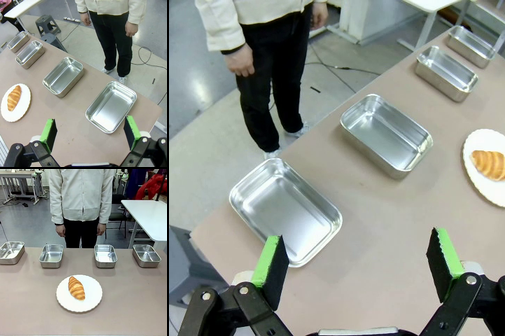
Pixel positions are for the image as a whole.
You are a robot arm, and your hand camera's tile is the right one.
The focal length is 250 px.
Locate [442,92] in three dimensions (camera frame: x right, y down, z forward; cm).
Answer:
(30.9, -22.4, 67.6)

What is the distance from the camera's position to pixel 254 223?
0.46m

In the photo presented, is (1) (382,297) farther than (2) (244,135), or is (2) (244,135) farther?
(2) (244,135)

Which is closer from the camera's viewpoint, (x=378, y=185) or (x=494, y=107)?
(x=378, y=185)

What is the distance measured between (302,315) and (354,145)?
1.179ft

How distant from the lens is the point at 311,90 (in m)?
1.81

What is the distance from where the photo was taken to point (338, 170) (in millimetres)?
528

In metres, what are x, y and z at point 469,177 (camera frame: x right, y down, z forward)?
(0.319, 0.022, 0.551)

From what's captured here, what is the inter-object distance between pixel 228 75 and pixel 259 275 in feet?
6.77

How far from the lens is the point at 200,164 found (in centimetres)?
138.5

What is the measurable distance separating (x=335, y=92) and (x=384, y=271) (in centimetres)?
158.9

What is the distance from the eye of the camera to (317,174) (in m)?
0.52

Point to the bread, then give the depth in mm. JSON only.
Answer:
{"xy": [494, 164], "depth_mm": 530}

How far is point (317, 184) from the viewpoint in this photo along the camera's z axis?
508 millimetres

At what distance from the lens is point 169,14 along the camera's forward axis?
235.9cm

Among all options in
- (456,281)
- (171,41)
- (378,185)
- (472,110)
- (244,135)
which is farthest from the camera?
(171,41)

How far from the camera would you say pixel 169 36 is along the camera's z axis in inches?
82.82

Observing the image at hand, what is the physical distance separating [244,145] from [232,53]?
0.92 meters
